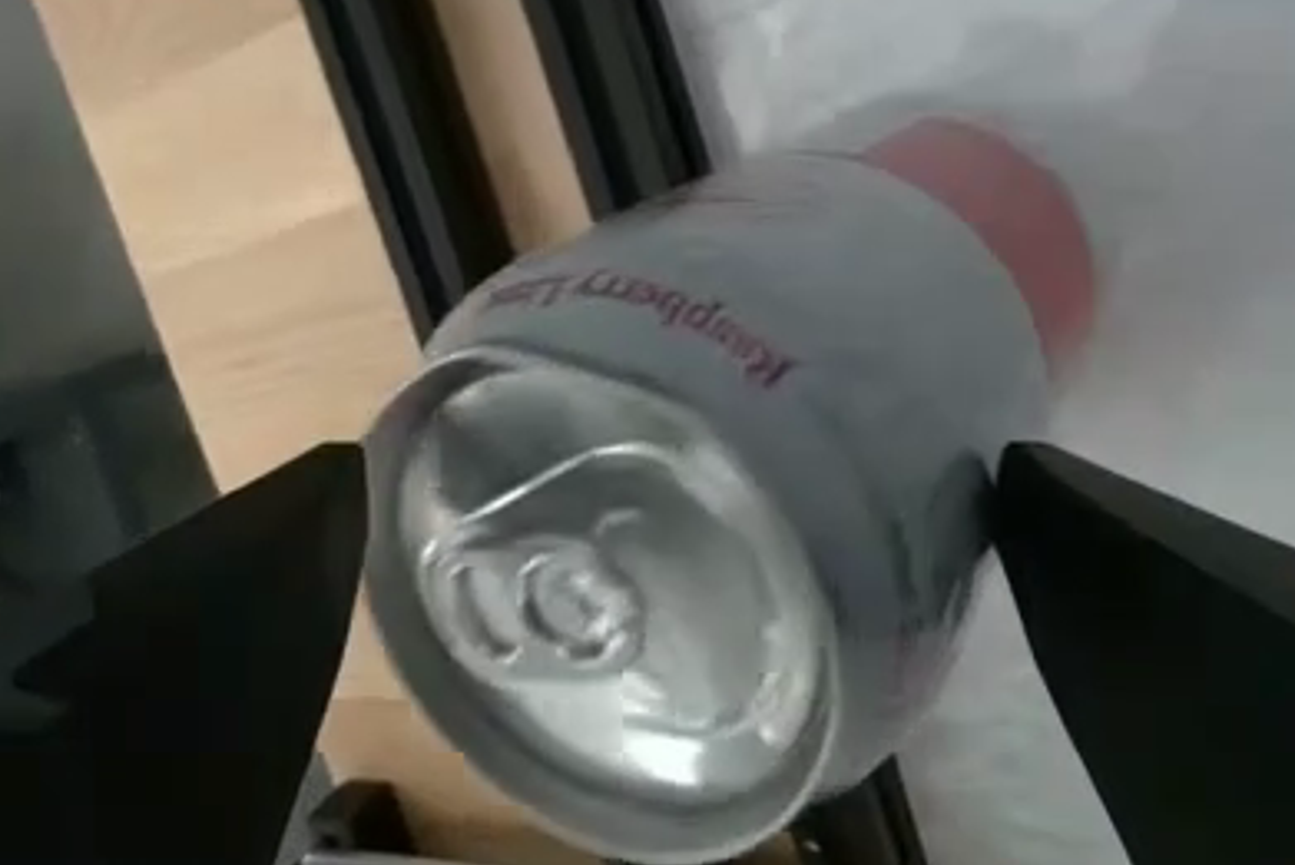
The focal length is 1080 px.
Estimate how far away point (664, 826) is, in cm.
10.1
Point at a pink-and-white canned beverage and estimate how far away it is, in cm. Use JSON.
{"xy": [697, 425], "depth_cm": 8.8}
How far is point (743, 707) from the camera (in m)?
0.095
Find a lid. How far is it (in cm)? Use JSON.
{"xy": [594, 591], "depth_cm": 9.5}
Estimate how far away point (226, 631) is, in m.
0.075
